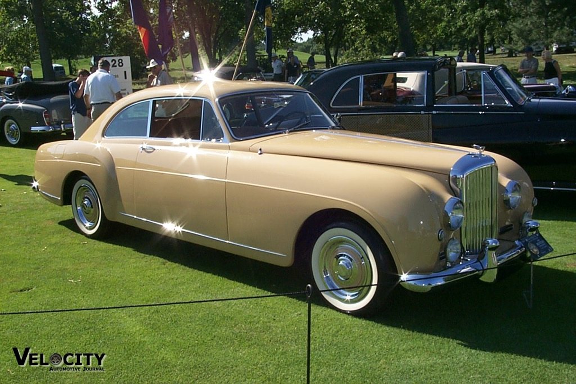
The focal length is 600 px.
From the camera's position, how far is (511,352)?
373 cm

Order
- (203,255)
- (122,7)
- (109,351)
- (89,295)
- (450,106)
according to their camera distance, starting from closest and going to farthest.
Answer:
(109,351)
(89,295)
(203,255)
(450,106)
(122,7)

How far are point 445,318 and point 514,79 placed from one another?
495 cm

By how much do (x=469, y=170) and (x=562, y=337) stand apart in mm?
1245

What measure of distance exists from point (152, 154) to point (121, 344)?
2055 mm

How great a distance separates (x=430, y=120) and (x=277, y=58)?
16.0 m

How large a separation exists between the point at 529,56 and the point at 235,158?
10.4 m

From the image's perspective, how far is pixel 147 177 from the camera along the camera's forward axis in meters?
5.50

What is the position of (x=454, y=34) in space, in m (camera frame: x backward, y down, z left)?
(-43.00, -11.33, -11.96)

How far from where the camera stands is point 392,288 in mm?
4031

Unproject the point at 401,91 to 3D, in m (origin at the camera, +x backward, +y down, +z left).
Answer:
(-7.78, -1.31, -1.48)

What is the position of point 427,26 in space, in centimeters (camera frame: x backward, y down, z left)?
(-3906, -1081, -914)

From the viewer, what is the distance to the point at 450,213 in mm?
3875

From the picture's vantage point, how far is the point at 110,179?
5.87 meters

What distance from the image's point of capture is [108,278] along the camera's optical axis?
5215mm

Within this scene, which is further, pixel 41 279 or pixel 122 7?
pixel 122 7

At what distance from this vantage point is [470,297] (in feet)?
15.3

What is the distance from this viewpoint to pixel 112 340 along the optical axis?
400cm

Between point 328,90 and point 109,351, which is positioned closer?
point 109,351

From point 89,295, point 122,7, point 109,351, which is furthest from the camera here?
point 122,7

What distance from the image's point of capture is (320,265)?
14.5 ft

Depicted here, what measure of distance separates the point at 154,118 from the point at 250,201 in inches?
64.9
